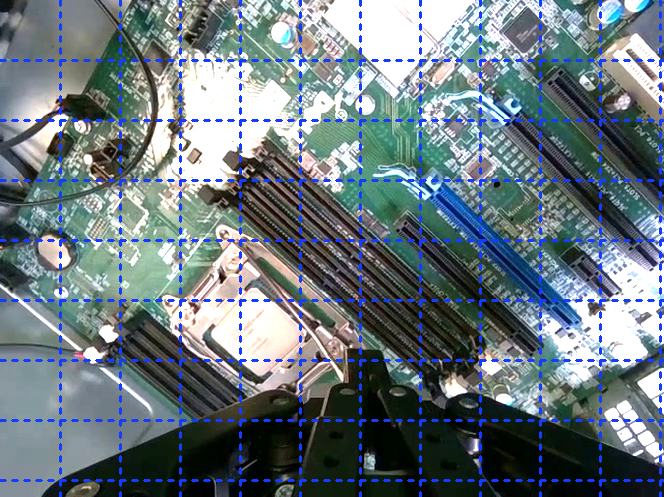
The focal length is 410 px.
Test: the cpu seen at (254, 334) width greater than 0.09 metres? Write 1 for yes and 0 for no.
0

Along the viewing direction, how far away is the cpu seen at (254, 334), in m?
about 0.215 metres

